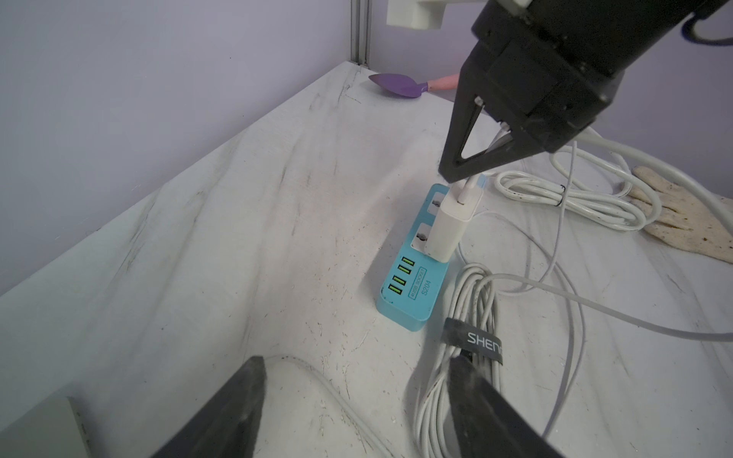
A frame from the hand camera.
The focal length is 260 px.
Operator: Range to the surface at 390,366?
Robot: around 9.2 inches
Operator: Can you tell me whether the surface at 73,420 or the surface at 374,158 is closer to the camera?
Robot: the surface at 73,420
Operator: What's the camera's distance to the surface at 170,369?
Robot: around 8.9 inches
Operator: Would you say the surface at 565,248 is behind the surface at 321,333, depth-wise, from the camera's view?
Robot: yes
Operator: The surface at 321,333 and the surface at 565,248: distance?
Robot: around 12.0 inches
